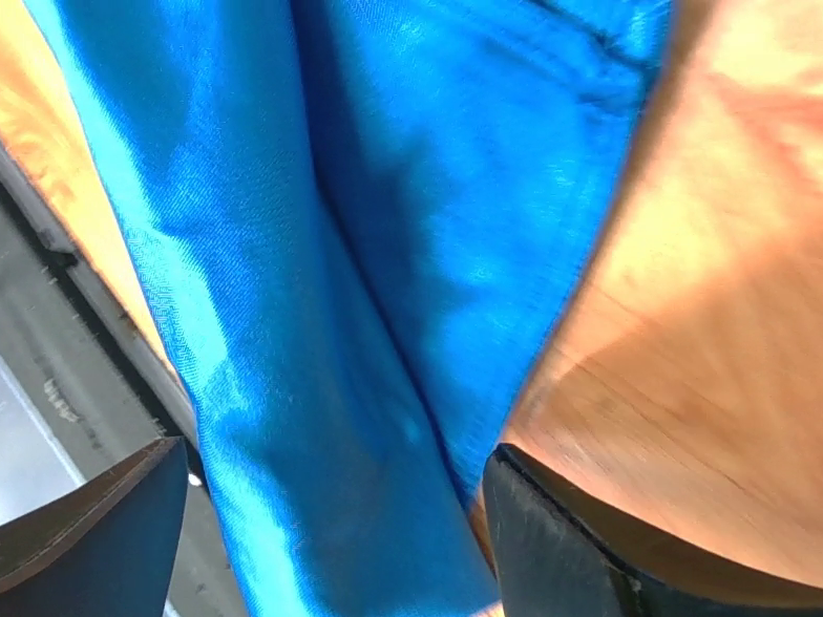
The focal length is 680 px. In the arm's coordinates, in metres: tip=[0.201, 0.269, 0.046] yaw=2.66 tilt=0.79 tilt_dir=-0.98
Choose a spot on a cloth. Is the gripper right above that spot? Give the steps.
Cloth: at (351, 268)
Going straight down, the gripper lands at: (358, 434)
Error right in the image: about -0.018 m
Error up in the image: about 0.030 m
Image right, in the arm's axes = (cos(yaw), sin(yaw)) = (cos(2.66), sin(2.66)) = (-0.886, 0.463)
Image up, in the arm's axes = (-sin(yaw), cos(yaw)) = (-0.463, -0.886)
Move = error right * image right + error up * image up = -0.018 * (-0.886, 0.463) + 0.030 * (-0.463, -0.886) = (0.002, -0.035) m
New position = tip + move = (0.201, 0.269) + (0.002, -0.035) = (0.203, 0.234) m
Distance to move = sqrt(0.002^2 + (-0.035)^2) = 0.035 m
Lined up (within 0.02 m)? 0.035 >= 0.02, so no
